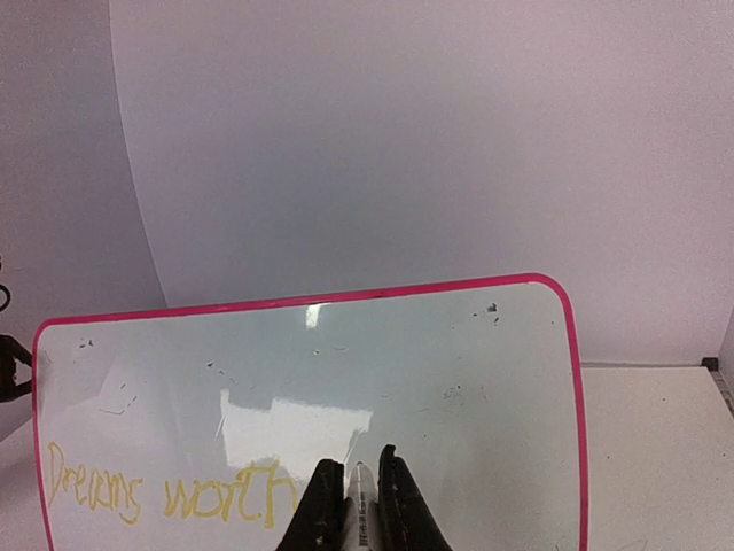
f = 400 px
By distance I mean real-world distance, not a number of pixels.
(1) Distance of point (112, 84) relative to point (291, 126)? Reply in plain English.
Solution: The 3D distance between point (291, 126) and point (112, 84) comes to 509 millimetres.
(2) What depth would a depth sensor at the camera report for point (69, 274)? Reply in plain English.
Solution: From the viewpoint of this photo, point (69, 274) is 677 millimetres away.
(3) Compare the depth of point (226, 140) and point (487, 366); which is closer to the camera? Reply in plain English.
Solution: Weighing point (226, 140) against point (487, 366) for camera distance, the nearer is point (487, 366).
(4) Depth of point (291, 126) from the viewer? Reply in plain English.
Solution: The camera is separated from point (291, 126) by 619 millimetres.
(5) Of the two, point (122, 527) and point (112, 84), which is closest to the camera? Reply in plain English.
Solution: Of point (122, 527) and point (112, 84), the lower depth value goes to point (122, 527).
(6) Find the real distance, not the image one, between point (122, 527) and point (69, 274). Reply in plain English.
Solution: The distance of point (122, 527) from point (69, 274) is about 653 millimetres.
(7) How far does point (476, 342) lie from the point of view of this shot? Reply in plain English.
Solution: In this image, the depth of point (476, 342) is roughly 226 millimetres.
